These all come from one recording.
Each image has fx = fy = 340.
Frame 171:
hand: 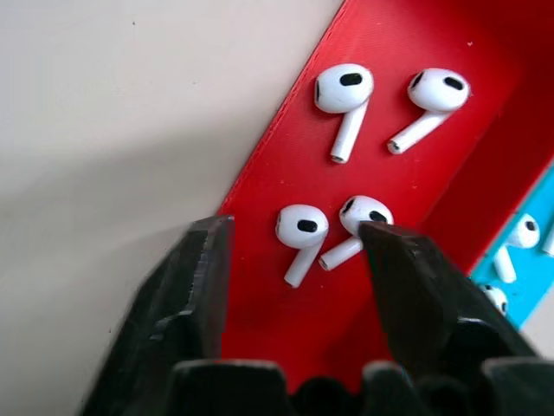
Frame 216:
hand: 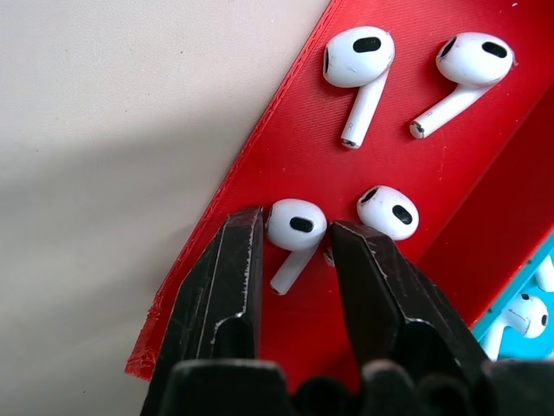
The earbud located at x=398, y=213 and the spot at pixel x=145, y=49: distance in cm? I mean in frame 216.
8.2
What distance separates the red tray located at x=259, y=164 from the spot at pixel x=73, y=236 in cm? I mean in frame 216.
5.8
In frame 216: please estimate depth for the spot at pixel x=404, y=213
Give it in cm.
9.8
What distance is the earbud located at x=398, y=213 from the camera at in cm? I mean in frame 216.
9.7
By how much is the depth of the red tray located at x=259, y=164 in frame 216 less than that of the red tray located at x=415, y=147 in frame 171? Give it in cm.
2.4
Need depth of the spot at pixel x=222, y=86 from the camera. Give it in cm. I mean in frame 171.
10.9
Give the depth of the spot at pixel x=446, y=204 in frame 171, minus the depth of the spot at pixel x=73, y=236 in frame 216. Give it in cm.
2.6
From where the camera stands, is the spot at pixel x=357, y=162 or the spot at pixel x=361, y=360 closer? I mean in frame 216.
spot at pixel x=361, y=360
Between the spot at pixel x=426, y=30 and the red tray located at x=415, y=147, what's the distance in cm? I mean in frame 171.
3.9
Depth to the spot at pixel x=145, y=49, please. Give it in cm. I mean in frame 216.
8.9
